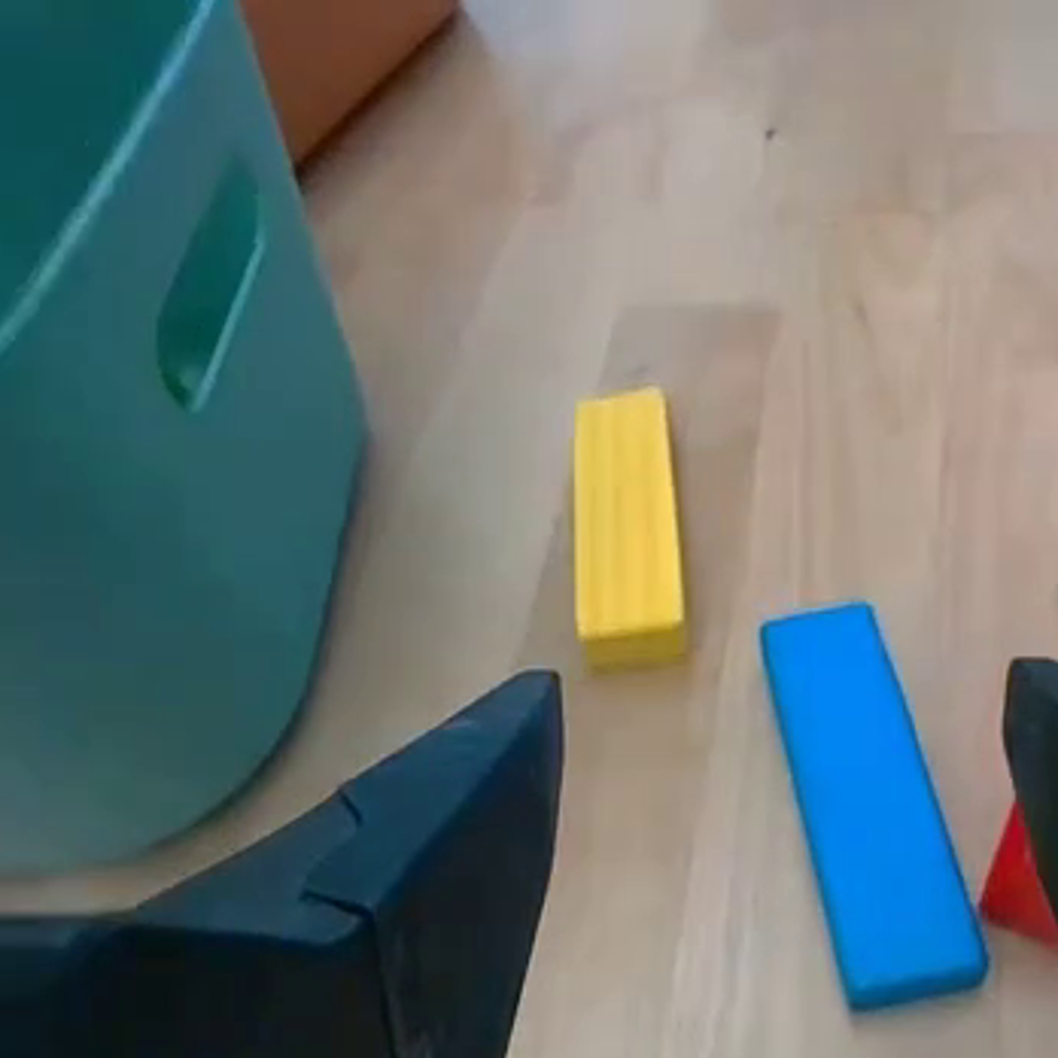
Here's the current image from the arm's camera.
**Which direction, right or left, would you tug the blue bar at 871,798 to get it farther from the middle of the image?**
right

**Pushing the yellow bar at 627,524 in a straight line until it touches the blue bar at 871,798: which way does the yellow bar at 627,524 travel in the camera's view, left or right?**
right

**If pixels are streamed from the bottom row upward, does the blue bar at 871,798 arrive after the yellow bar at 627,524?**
no

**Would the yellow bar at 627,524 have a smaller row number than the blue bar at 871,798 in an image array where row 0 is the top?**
yes

